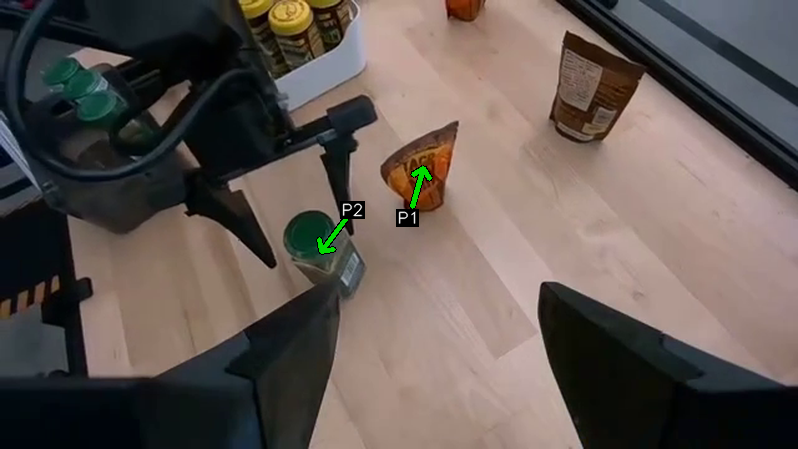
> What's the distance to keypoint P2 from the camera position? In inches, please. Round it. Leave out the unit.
13
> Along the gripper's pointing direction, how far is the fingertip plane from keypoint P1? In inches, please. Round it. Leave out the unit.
12
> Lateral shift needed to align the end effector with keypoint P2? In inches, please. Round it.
left 3
